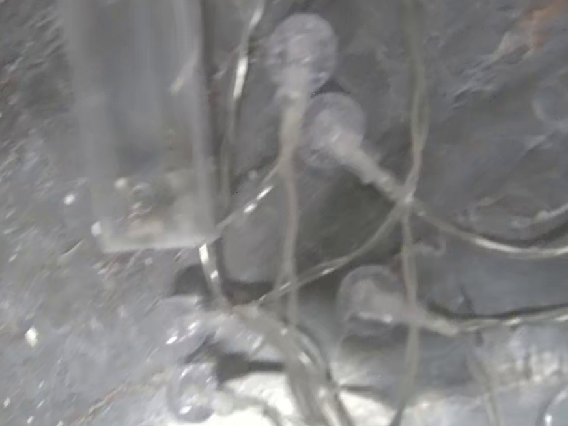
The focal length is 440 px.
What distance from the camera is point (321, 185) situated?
0.398ft

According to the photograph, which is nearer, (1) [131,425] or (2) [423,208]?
(2) [423,208]

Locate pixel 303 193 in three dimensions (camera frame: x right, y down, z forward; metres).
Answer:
(0.005, -0.005, 0.122)

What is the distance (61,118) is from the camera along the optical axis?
134 mm

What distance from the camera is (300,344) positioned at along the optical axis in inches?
5.05

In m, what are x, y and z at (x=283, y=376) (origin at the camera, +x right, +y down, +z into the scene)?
(-0.001, 0.047, 0.131)

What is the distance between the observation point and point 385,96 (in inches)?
4.56

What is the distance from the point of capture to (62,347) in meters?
0.146

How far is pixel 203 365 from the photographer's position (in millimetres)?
136

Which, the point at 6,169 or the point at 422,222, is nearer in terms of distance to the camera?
the point at 422,222

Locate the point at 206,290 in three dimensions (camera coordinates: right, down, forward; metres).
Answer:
(-0.025, 0.023, 0.132)

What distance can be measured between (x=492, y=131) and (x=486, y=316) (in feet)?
0.142

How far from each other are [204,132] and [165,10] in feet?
0.107

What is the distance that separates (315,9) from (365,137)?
32 millimetres

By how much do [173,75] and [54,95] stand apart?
0.042 metres

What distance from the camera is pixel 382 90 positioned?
0.380ft

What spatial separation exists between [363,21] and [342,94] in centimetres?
1.6

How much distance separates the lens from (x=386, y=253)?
4.75 inches

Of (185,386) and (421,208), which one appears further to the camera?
(185,386)

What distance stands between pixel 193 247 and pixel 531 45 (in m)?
0.097

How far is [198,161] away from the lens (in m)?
0.127
